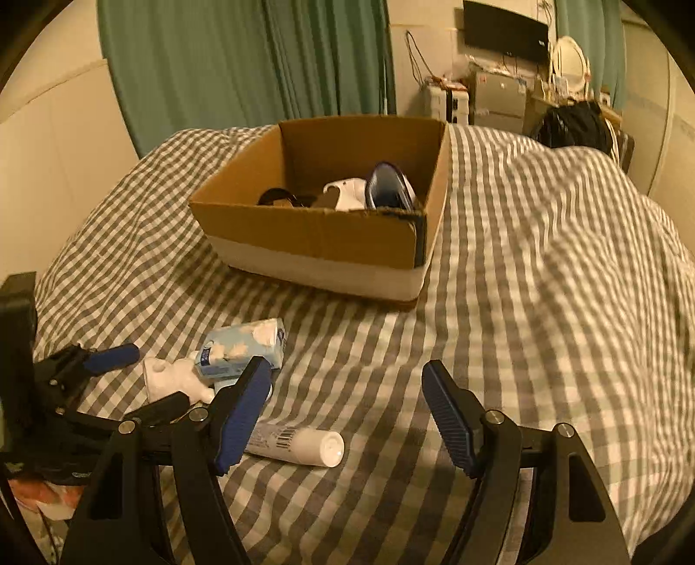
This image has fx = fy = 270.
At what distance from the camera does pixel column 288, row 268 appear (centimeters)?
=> 22.5 cm
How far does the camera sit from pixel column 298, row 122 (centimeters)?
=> 28.4 cm
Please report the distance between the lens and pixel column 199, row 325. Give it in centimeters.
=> 24.0 cm
